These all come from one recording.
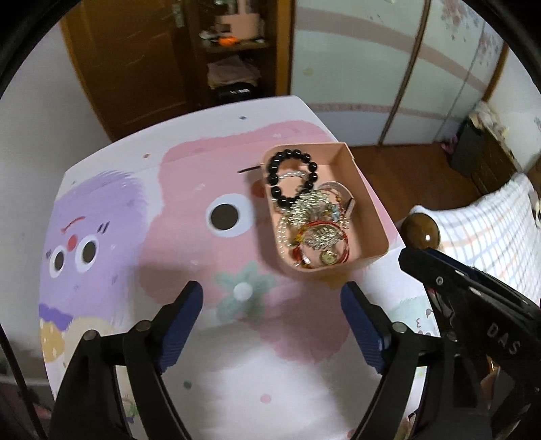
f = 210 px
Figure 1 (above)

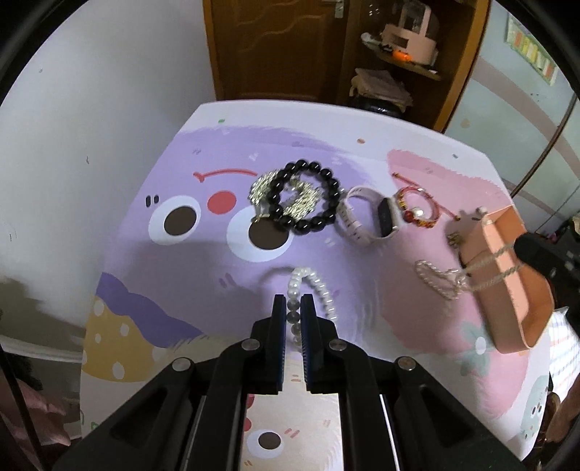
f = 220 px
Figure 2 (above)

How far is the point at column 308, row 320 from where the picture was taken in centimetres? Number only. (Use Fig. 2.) 9.8
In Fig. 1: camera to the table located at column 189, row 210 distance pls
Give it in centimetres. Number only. 28.6
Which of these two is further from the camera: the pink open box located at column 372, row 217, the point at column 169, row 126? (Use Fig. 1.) point at column 169, row 126
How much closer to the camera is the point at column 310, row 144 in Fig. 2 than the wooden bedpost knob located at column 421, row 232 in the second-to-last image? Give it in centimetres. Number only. 8.0
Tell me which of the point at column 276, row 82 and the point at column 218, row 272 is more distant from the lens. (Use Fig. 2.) point at column 276, row 82
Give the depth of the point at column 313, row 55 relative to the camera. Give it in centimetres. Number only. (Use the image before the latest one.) 68.0
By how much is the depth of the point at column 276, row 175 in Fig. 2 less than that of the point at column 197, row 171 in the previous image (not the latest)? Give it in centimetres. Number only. 6.6
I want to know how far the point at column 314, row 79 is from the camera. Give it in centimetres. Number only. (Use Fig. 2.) 117.4
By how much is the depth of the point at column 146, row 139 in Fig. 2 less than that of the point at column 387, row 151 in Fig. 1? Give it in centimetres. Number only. 55.4
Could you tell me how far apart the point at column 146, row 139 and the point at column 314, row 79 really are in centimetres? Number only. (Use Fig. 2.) 110.1
